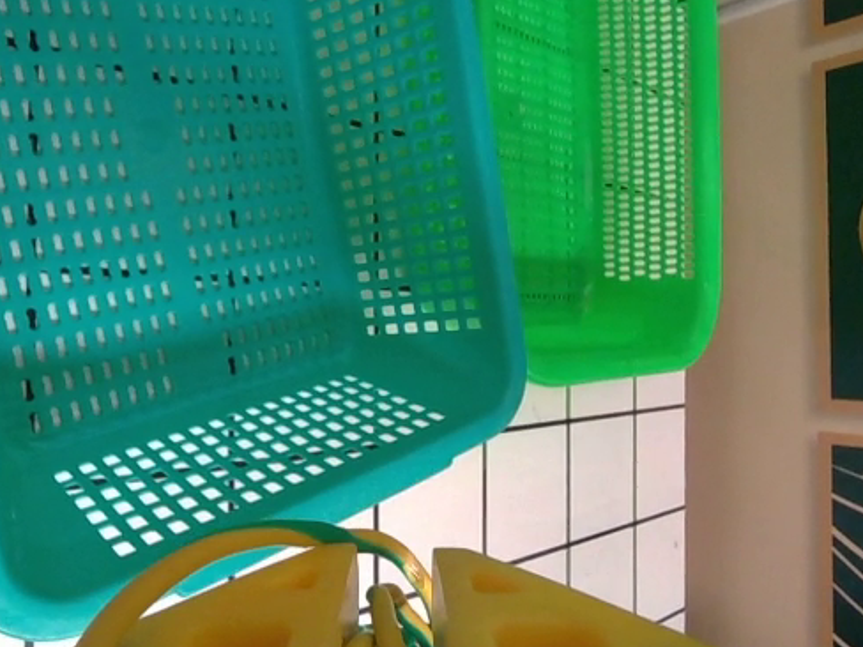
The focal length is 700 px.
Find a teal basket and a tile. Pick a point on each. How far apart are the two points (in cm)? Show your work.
Teal basket: at (168, 152), depth ≈ 34.9 cm
Tile: at (526, 462), depth ≈ 53.1 cm
Gap across the image ≈ 28.8 cm
Depth gap = 53.1 - 34.9 = 18.2 cm
Straight-line distance = √(gap across the image² + depth gap²) = √(28.8² + 18.2²) = 34.1 cm
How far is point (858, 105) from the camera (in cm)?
63.1
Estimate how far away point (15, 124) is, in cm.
30.4
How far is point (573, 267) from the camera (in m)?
0.563
